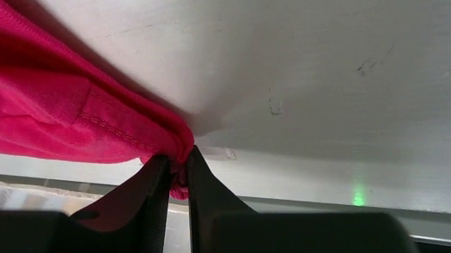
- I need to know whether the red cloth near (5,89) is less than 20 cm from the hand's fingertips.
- yes
